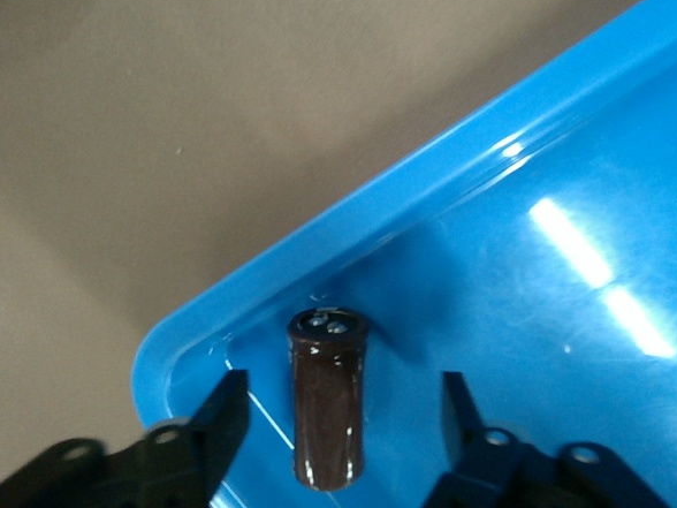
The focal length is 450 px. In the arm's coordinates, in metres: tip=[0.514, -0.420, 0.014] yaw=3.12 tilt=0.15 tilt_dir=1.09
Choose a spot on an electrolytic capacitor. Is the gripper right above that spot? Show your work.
Electrolytic capacitor: at (328, 404)
Spot straight below the gripper: (344, 405)
Offset right in the picture ≈ -0.004 m
Offset up in the picture ≈ 0.006 m
Picture right, in the arm's axes = (cos(yaw), sin(yaw)) = (cos(3.12), sin(3.12)) = (-1.000, 0.022)
Picture up, in the arm's axes = (-sin(yaw), cos(yaw)) = (-0.022, -1.000)
Move = offset right × picture right + offset up × picture up = -0.004 × (-1.000, 0.022) + 0.006 × (-0.022, -1.000) = (0.004, -0.006) m
Goal = tip + move = (0.514, -0.420) + (0.004, -0.006) = (0.518, -0.426) m
Distance to move = √(0.004² + (-0.006)²) = 0.007 m
Lined up (within 0.02 m)? 0.007 < 0.02, so yes
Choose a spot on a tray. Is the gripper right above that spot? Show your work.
Tray: at (403, 197)
Spot straight below the gripper: (344, 405)
Offset right in the picture ≈ 0.022 m
Offset up in the picture ≈ 0.079 m
Picture right, in the arm's axes = (cos(yaw), sin(yaw)) = (cos(3.12), sin(3.12)) = (-1.000, 0.022)
Picture up, in the arm's axes = (-sin(yaw), cos(yaw)) = (-0.022, -1.000)
Move = offset right × picture right + offset up × picture up = 0.022 × (-1.000, 0.022) + 0.079 × (-0.022, -1.000) = (-0.024, -0.079) m
Goal = tip + move = (0.514, -0.420) + (-0.024, -0.079) = (0.490, -0.499) m
Distance to move = √((-0.024)² + (-0.079)²) = 0.083 m
Lined up (within 0.02 m)? 0.083 ≥ 0.02, so no
